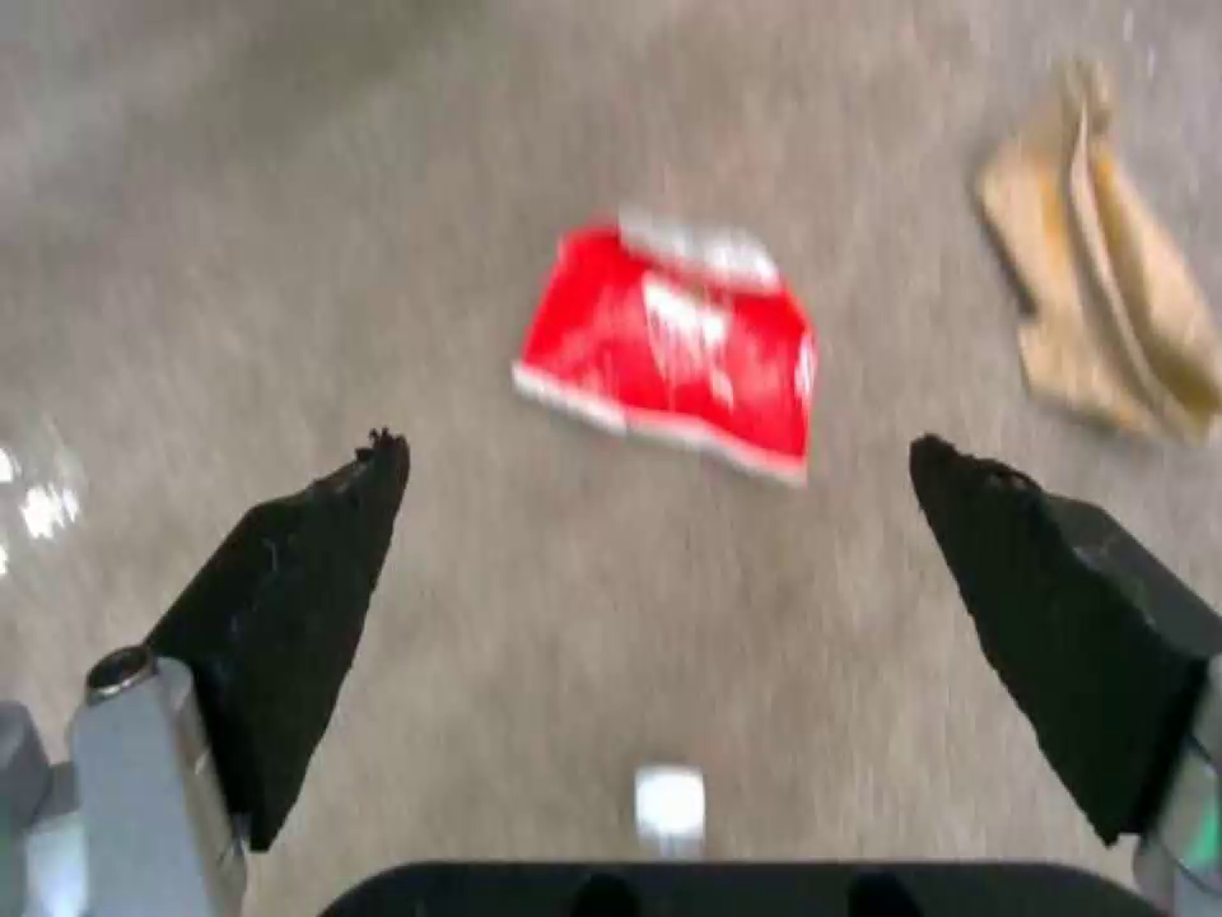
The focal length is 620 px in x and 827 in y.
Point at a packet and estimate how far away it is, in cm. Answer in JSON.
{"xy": [667, 338], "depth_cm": 32.9}
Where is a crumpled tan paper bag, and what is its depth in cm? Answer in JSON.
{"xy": [1109, 319], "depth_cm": 37.2}
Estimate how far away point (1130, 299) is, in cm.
37.0
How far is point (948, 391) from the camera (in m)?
0.383
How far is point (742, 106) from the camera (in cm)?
41.9
